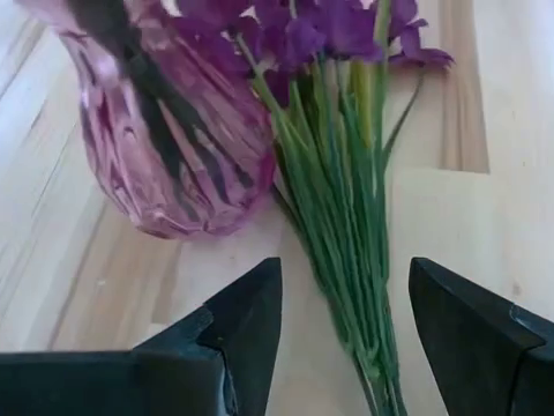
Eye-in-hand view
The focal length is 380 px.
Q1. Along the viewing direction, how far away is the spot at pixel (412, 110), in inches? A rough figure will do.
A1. 7 inches

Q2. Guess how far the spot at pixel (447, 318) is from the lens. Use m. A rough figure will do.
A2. 0.08 meters

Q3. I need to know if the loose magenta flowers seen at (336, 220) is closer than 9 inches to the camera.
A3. yes

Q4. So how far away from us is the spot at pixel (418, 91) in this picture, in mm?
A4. 176 millimeters

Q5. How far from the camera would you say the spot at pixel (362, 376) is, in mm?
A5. 124 millimeters

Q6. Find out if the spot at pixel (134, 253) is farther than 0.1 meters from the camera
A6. yes

